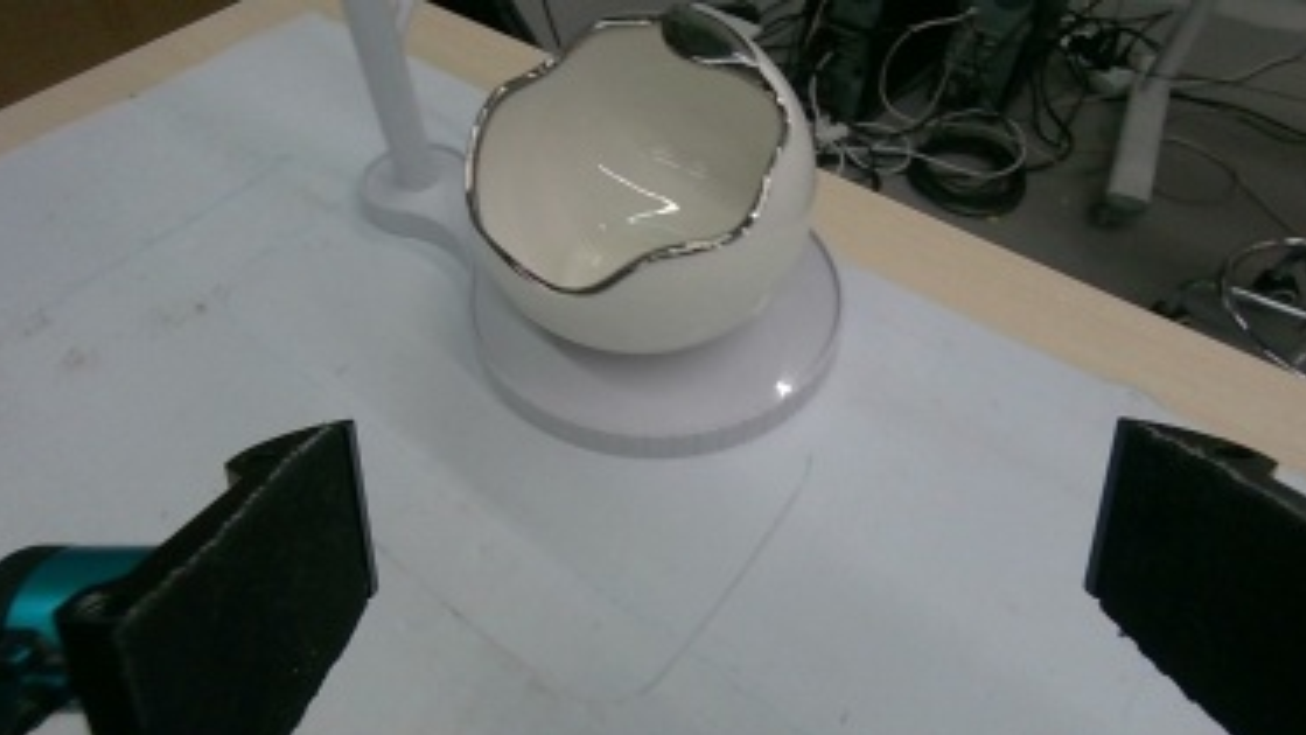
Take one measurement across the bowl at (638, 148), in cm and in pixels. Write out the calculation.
Real size ≈ 12.8 cm
Edge pixels: (471, 211), (813, 157)
Size in the image = √((813 - 471)² + (211 - 157)²) = 346 px
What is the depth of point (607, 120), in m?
0.327
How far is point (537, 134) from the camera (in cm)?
31.8
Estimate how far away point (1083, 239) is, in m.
1.366
